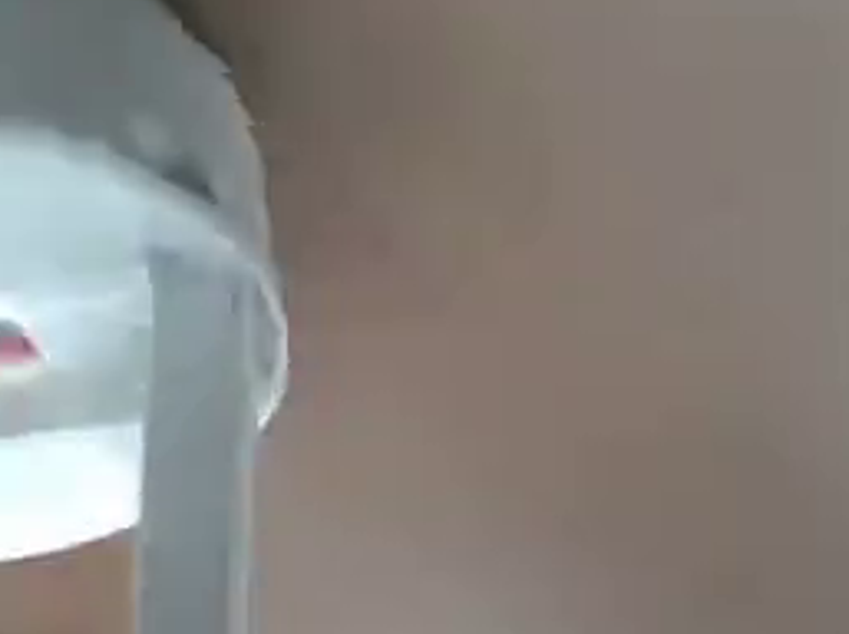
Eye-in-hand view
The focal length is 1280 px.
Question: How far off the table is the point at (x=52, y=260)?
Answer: 51 millimetres

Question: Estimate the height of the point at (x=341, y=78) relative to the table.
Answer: 0 millimetres

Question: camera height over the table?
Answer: 170 millimetres

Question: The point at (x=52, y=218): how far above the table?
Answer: 52 millimetres

